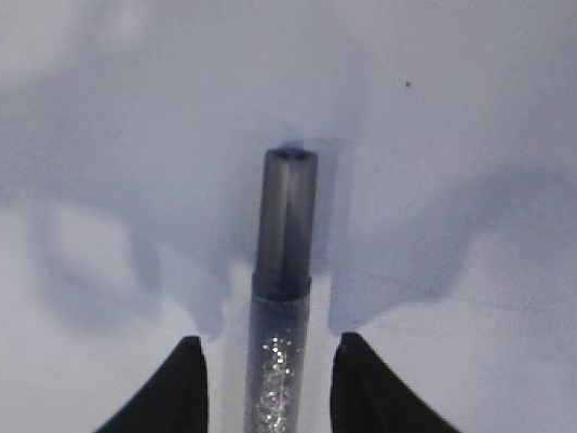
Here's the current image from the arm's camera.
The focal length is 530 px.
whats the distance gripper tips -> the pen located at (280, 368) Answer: Around 0.011 m to the pen located at (280, 368).
